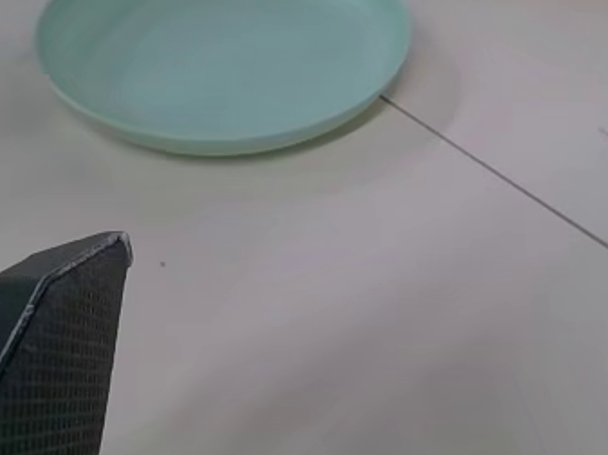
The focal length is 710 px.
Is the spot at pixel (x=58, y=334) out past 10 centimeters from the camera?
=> no
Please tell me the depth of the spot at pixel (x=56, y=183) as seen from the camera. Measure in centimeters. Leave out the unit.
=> 31.4
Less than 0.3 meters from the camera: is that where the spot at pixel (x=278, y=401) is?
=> yes
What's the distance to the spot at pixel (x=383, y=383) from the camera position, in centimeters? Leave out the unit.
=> 25.2
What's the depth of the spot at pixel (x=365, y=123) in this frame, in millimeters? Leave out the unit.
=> 355
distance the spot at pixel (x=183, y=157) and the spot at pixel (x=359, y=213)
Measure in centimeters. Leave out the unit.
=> 8.7
